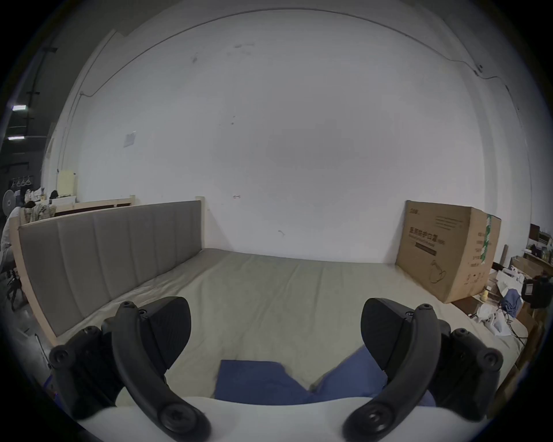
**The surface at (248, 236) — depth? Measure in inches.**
45.3 inches

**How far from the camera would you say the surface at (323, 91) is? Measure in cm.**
91.2 centimetres

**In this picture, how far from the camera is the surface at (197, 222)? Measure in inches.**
41.2 inches

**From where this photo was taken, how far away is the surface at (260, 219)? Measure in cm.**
112.4 centimetres

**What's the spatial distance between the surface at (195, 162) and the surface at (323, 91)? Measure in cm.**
110.0 centimetres

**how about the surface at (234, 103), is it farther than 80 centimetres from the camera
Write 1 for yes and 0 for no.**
1

